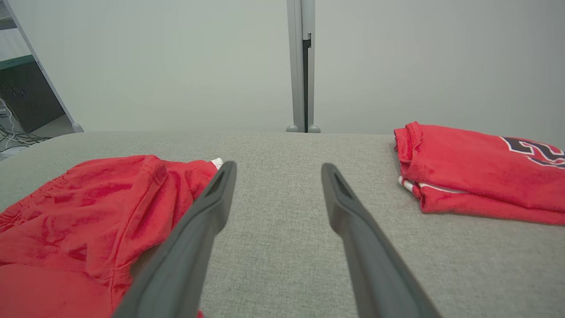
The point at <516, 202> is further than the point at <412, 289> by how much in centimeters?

14.8 cm.

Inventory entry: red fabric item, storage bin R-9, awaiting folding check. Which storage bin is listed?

The listed storage bin is R-9.

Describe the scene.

A two-fingered gripper points over a grey, fabric-like surface with pale panels behind it. A red cloth lies loosely on the left, and another red cloth lies folded on the right. Some dark equipment and cables show at the far left edge.

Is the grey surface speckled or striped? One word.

Speckled

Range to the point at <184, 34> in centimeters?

I'd estimate 62.2 cm.

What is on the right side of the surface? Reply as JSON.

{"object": "folded red cloth"}

